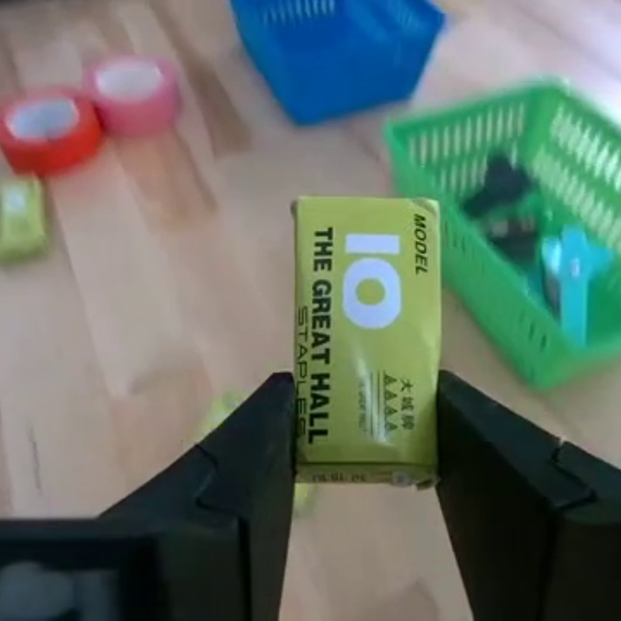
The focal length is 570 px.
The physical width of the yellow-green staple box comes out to 1.0 inches.
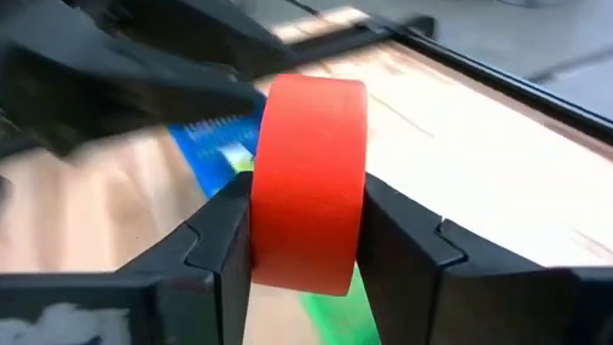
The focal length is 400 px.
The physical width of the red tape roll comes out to 1.0 inches.
